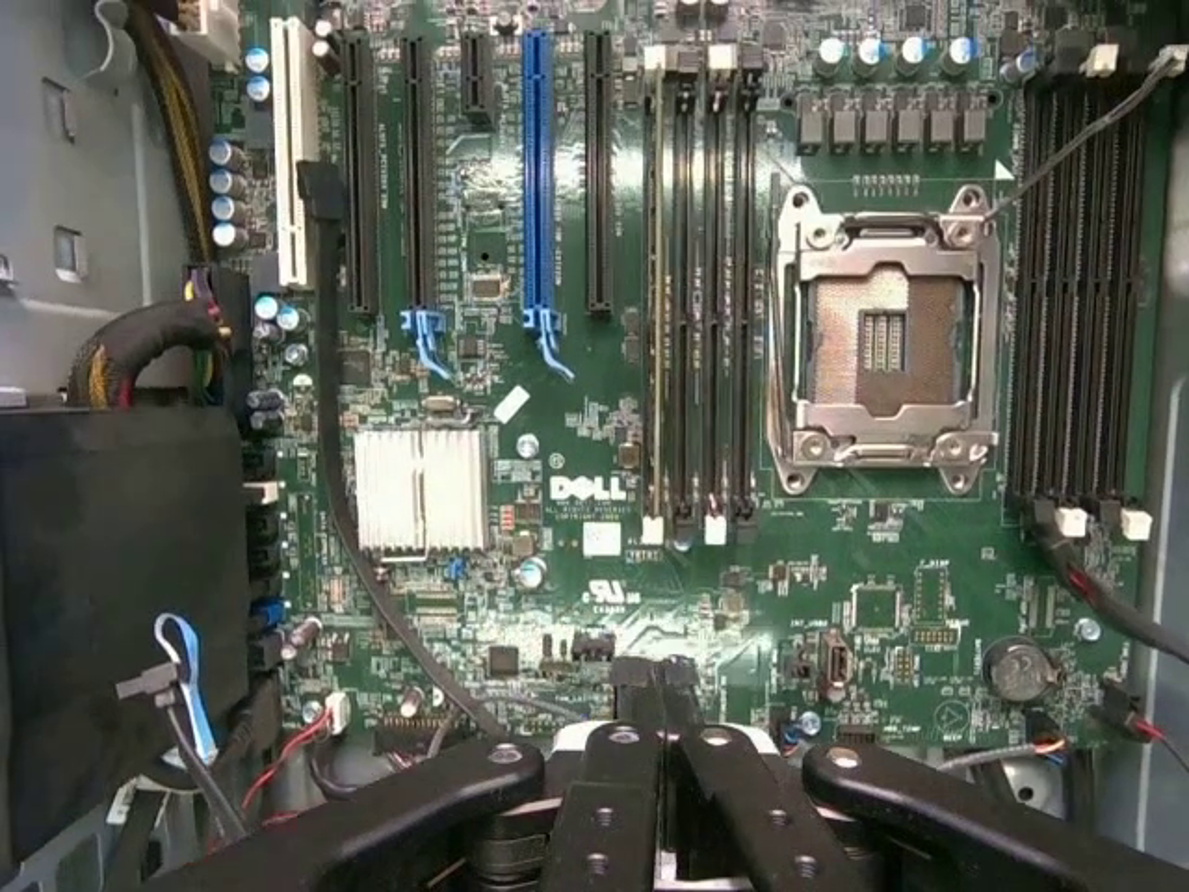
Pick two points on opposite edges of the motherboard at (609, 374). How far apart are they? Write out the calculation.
Real span ≈ 31.1 cm
Endpoints: (255, 374), (1150, 374)
Span in the image = 1150 − 255 = 895 px
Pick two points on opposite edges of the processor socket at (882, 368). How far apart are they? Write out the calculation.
Real span ≈ 8.5 cm
Endpoints: (882, 214), (882, 467)
Span in the image = 467 − 214 = 253 px
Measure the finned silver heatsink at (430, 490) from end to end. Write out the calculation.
Real span ≈ 4.6 cm
Endpoints: (355, 490), (485, 490)
Span in the image = 485 − 355 = 130 px
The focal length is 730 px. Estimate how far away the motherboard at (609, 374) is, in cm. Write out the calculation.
Depth = focal length × real span / span in the image = 730 × 31.1 / 895 = 25.4 cm
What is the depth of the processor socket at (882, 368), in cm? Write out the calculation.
Depth = focal length × real span / span in the image = 730 × 8.5 / 253 = 24.5 cm
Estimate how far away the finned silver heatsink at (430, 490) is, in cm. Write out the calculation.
Depth = focal length × real span / span in the image = 730 × 4.6 / 130 = 25.8 cm
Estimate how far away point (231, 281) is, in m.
0.246
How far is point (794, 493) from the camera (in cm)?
25.5
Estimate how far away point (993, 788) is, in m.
0.272
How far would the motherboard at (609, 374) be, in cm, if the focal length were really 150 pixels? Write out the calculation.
Depth = focal length × real span / span in the image = 150 × 31.1 / 895 = 5.2 cm
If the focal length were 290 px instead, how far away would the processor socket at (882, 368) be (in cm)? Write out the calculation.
Depth = focal length × real span / span in the image = 290 × 8.5 / 253 = 9.7 cm
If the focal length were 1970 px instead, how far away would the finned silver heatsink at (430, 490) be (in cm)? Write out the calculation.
Depth = focal length × real span / span in the image = 1970 × 4.6 / 130 = 69.7 cm
